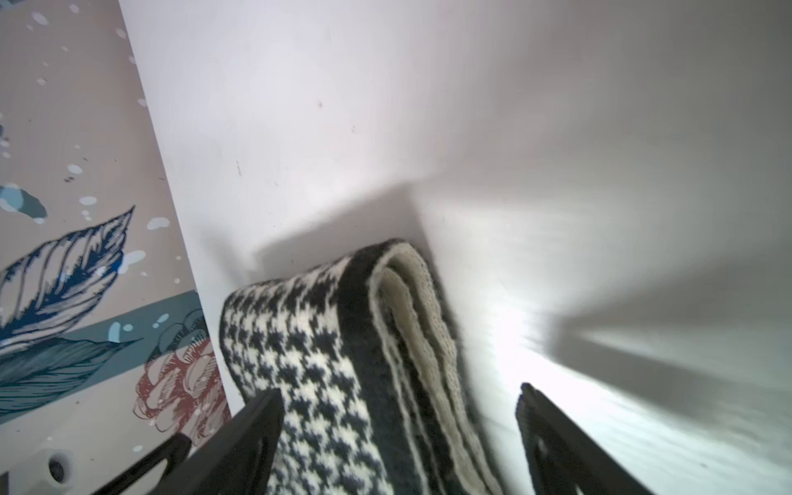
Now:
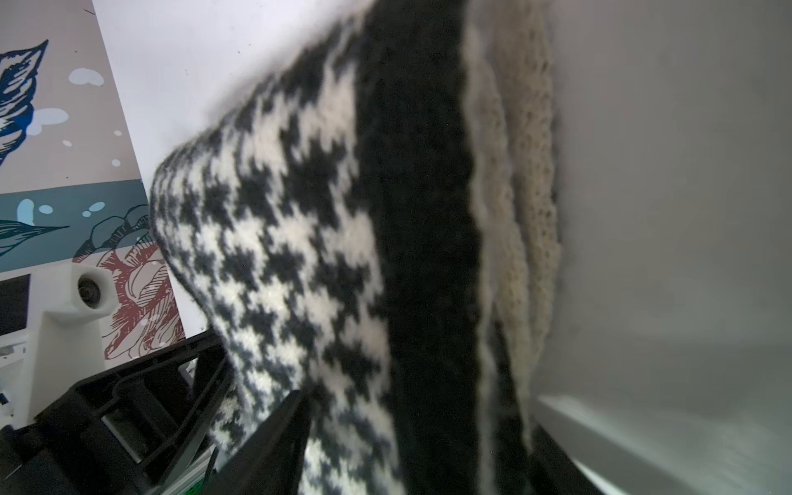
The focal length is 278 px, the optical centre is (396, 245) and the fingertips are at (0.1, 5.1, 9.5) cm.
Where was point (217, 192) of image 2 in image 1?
[276, 336]
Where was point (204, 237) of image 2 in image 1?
[266, 358]
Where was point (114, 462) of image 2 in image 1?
out of view
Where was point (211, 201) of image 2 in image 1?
[272, 339]
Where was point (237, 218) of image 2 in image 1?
[287, 350]
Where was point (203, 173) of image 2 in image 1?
[267, 324]
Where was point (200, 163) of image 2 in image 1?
[264, 318]
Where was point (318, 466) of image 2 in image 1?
out of view
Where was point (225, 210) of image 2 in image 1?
[280, 345]
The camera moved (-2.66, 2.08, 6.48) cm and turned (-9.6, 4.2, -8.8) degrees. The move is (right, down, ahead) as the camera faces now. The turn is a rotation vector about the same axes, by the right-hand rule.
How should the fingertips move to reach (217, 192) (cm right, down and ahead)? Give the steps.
In image 1: (276, 336)
Lens distortion: small, but non-square pixels can throw off triangulation
Estimated depth ≈ 8.8 cm
Right of the camera = (x − centre x) × depth / focal length = (217 − 396) × 8.8 / 278 = -5.7 cm
Down from the camera = (y − centre y) × depth / focal length = (192 − 245) × 8.8 / 278 = -1.7 cm
Offset = (right, down, depth) − fingertips = (-5.7, -1.7, 8.8) − (0.1, 5.1, 9.5) = (-5.8, -6.8, -0.7) cm
Would closing now pinch that exact spot? no
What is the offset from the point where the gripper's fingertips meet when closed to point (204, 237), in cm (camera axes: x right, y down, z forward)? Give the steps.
In image 1: (266, 358)
Lens distortion: small, but non-square pixels can throw off triangulation
Estimated depth ≈ 10.5 cm
Right of the camera = (x − centre x) × depth / focal length = (204 − 396) × 10.5 / 278 = -7.3 cm
Down from the camera = (y − centre y) × depth / focal length = (237 − 245) × 10.5 / 278 = -0.3 cm
Offset = (right, down, depth) − fingertips = (-7.3, -0.3, 10.5) − (0.1, 5.1, 9.5) = (-7.4, -5.4, 1.0) cm
Would closing now pinch that exact spot? no
